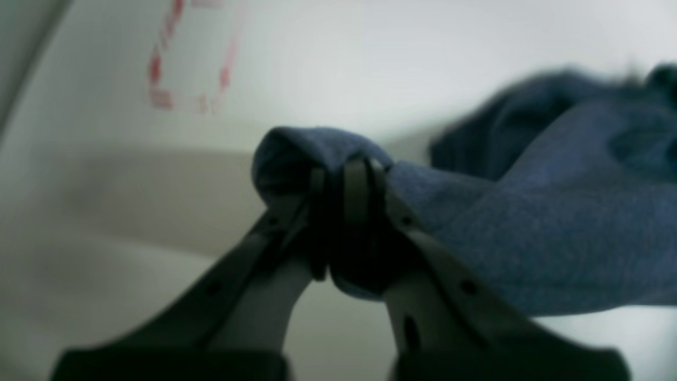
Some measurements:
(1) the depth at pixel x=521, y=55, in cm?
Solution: around 28.3 cm
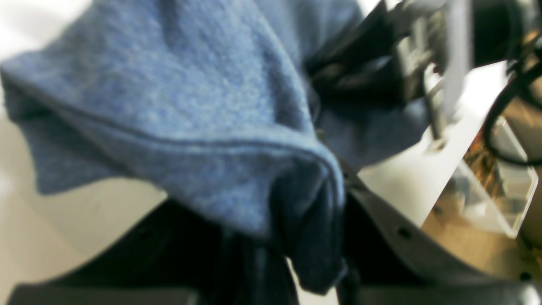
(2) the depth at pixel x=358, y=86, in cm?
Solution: around 18.5 cm
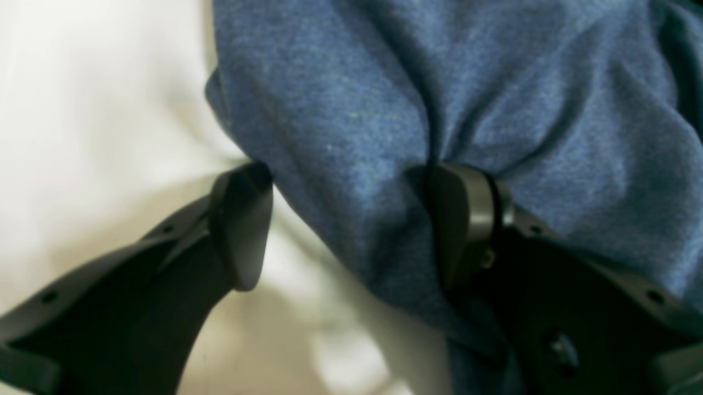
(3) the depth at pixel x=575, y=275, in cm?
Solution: around 6.2 cm
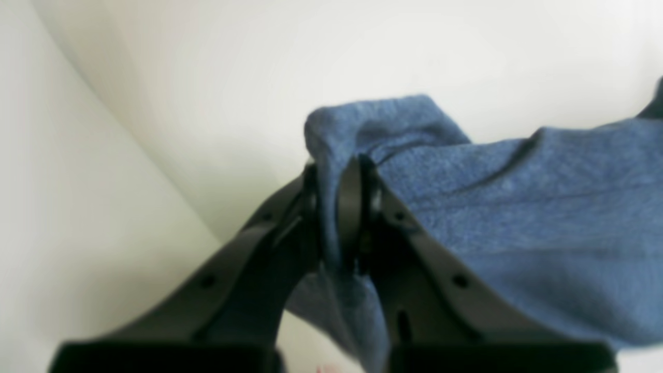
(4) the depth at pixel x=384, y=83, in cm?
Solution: around 52.2 cm
